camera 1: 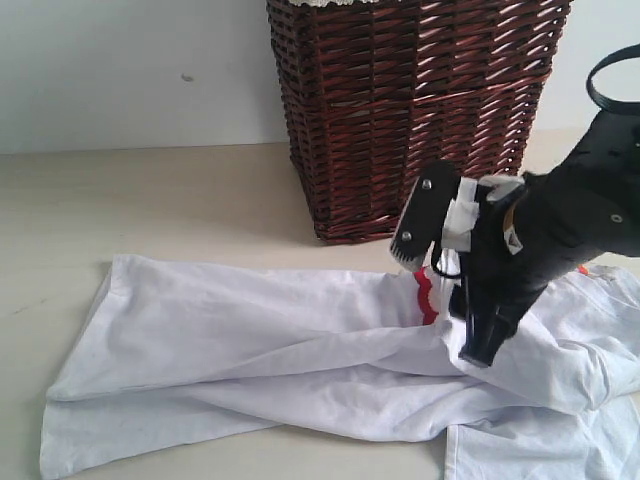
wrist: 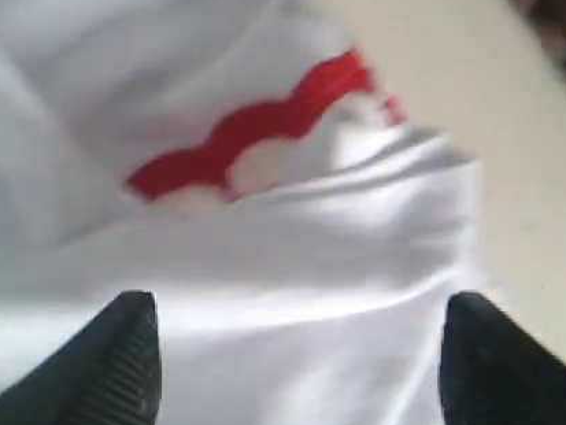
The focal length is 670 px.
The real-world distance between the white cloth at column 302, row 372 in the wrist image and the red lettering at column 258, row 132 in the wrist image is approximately 3.1 in.
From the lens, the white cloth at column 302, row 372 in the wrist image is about 8.7 in away.
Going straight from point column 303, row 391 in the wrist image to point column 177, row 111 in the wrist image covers 3.8 in.
